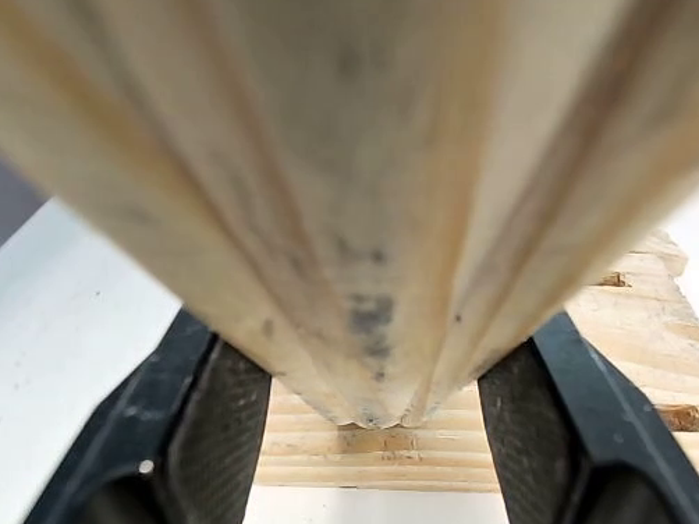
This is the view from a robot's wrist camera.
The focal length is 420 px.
Q: Can you tell how far the spot at pixel (623, 197) is from the camera?
A) 49mm
B) 33mm
A: A)
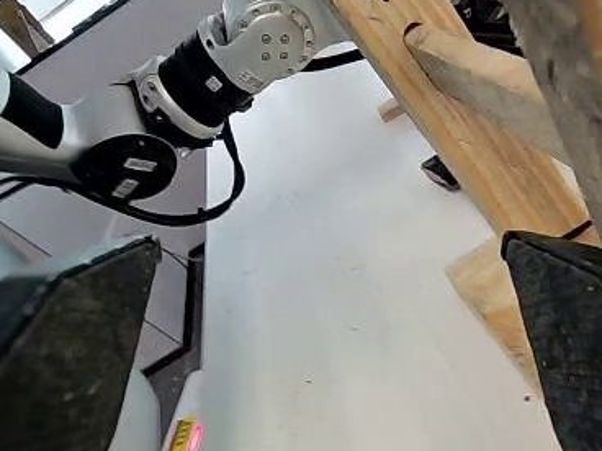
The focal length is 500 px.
Q: Can you tell how far the spot at pixel (305, 28) is from the camera?
A) 327mm
B) 200mm
A: A)
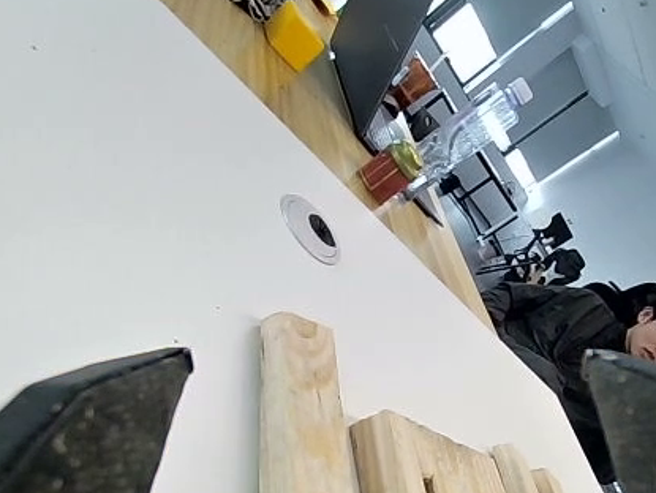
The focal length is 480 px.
Q: Can you tell how far the spot at pixel (95, 342) is from the camera?
A) 173mm
B) 84mm
A: A)
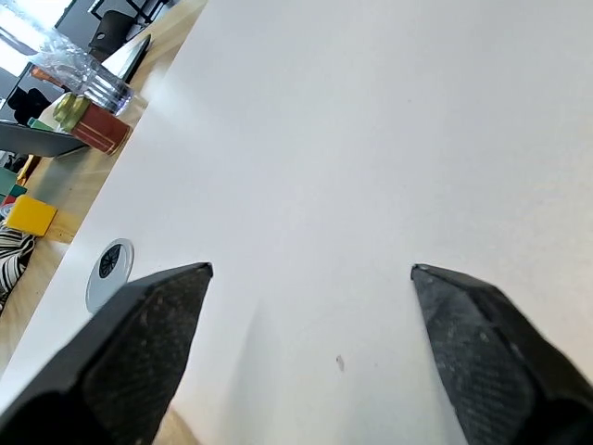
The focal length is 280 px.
Q: Can you tell how far the spot at pixel (576, 305) is from the camera?
A) 81mm
B) 163mm
C) 40mm
A: A)
